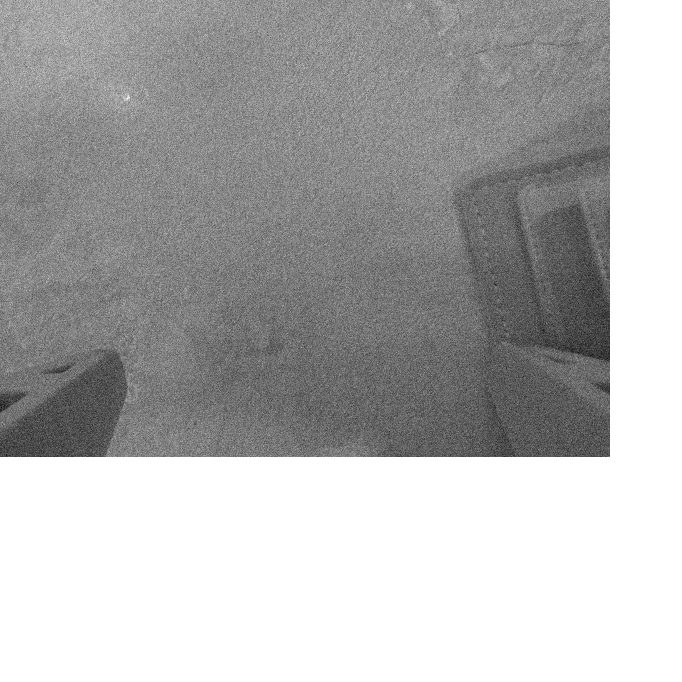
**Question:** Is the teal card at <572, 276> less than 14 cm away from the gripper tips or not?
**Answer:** yep

